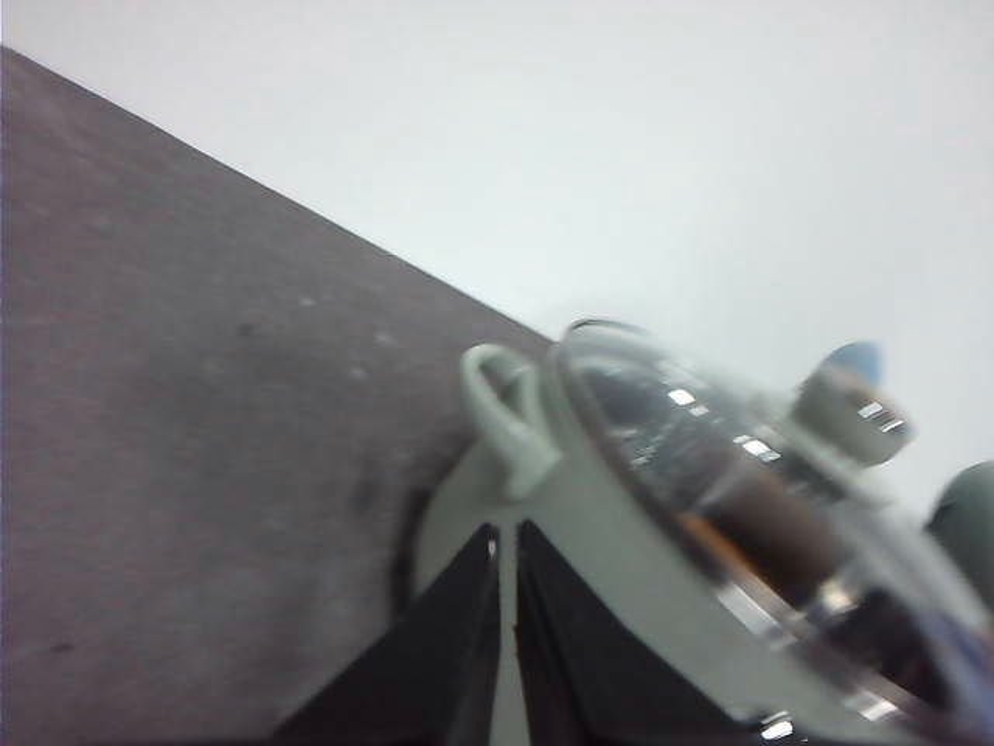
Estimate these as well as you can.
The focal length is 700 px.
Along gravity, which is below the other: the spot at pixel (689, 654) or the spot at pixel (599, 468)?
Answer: the spot at pixel (689, 654)
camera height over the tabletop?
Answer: 229 mm
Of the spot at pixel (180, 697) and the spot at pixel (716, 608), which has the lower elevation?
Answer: the spot at pixel (180, 697)
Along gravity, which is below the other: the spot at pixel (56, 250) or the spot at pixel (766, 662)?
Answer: the spot at pixel (56, 250)
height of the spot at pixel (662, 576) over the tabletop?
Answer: 127 mm
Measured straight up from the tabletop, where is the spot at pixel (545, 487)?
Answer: 114 mm
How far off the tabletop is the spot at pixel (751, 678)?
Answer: 122 mm
